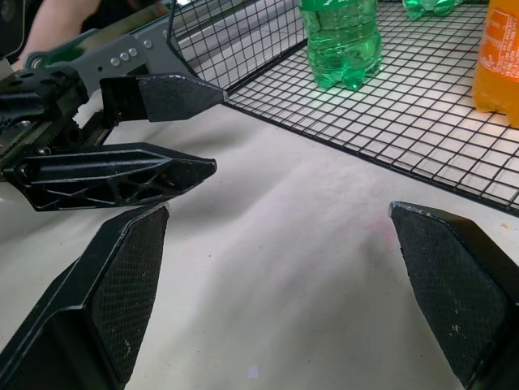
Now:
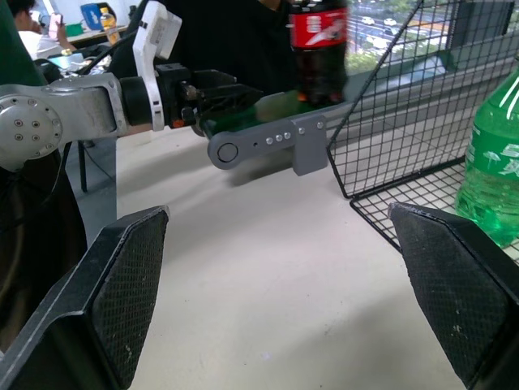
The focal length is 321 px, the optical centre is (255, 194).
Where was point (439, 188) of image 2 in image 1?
[300, 63]
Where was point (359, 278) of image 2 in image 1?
[234, 155]
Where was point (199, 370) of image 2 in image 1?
hidden
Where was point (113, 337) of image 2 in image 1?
on the gripper
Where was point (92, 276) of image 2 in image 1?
on the gripper
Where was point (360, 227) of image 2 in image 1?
[232, 118]
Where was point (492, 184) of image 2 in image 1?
[325, 20]
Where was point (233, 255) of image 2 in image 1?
hidden
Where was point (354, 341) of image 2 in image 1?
[235, 205]
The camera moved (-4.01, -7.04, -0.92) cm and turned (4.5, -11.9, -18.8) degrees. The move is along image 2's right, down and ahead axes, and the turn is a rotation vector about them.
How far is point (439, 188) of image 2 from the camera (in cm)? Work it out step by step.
In image 1: (300, 63)
Lens distortion: small
With the camera's turn undone = (300, 63) rotated by (-4.5, 11.9, 18.8) degrees = (406, 117)
Parallax in y = 117 - 188 = -71 px
Pixels from centre = 117 - 194 = -77 px
Depth = (focal length * move down - pixels from centre * move ahead) / parallax = (321 * (-7.04) - (-77) * (-0.92)) / (-71) = (-2259.84 - 70.84) / (-71) = -2330.68 / (-71) = 32.8 cm
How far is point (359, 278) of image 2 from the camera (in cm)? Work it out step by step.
In image 1: (234, 155)
Lens distortion: small
With the camera's turn undone = (234, 155) rotated by (-4.5, 11.9, 18.8) degrees = (309, 186)
Parallax in y = 186 - 278 = -92 px
Pixels from centre = 186 - 194 = -8 px
Depth = (focal length * move down - pixels from centre * move ahead) / parallax = (321 * (-7.04) - (-8) * (-0.92)) / (-92) = (-2259.84 - 7.36) / (-92) = -2267.2 / (-92) = 24.6 cm
